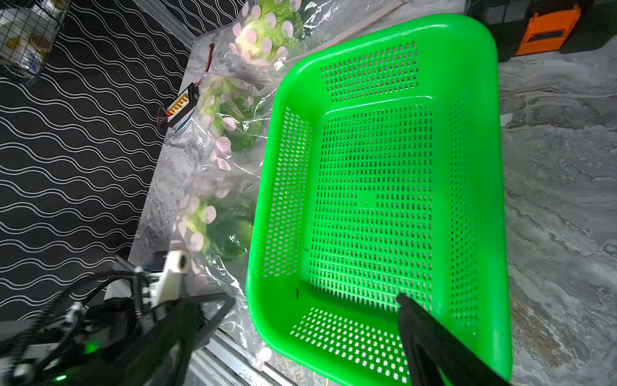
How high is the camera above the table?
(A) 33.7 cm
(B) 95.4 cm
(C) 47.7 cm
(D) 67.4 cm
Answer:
A
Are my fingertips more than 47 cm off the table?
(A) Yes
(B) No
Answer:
B
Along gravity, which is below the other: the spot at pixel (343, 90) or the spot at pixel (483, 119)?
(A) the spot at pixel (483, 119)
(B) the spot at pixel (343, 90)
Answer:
B
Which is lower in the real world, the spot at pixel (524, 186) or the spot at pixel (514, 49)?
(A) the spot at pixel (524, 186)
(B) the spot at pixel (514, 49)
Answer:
A
